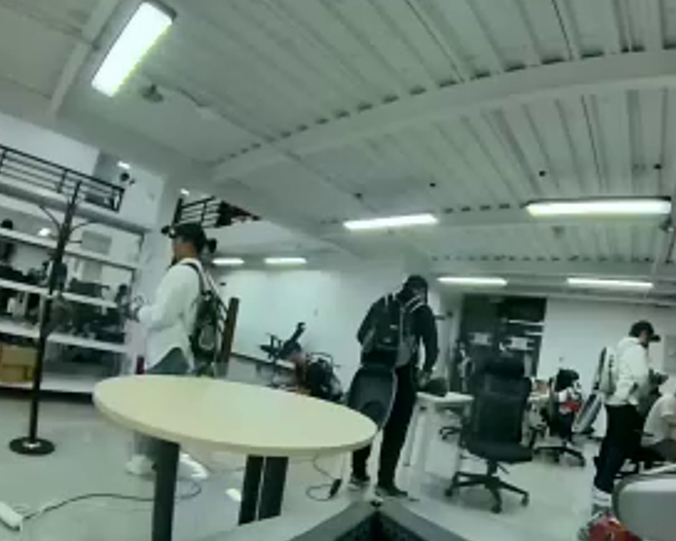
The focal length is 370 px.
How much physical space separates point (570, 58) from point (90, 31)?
117.33 inches

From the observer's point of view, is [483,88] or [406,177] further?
[406,177]

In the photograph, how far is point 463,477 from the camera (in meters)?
2.733

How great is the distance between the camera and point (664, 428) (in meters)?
2.705

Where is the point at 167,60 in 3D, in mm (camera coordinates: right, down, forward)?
(-1313, -1633, 2667)

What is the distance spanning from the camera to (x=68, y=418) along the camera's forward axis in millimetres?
2563

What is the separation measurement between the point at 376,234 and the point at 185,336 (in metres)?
3.577

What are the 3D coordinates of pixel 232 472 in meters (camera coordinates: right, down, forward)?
(-0.742, 1.356, 2.297)

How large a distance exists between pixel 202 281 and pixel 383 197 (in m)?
2.863

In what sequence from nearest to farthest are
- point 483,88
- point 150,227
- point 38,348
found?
point 38,348 < point 483,88 < point 150,227

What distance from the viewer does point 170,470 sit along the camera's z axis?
114.4 cm

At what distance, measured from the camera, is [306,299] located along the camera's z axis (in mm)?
5432

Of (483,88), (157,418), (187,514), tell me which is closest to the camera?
(157,418)

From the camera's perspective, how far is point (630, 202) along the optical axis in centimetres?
251.8

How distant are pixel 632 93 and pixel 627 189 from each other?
137.0cm

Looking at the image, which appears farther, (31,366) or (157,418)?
(31,366)

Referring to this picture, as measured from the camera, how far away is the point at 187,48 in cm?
251.8

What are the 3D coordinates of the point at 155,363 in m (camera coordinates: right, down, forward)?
(-1.034, 0.502, 1.979)

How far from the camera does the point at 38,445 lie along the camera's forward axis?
1.861m

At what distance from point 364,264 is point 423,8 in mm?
3568

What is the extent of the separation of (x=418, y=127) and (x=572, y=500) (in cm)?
338.5

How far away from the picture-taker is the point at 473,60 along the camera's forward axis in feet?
7.244

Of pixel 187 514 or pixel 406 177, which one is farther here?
pixel 406 177
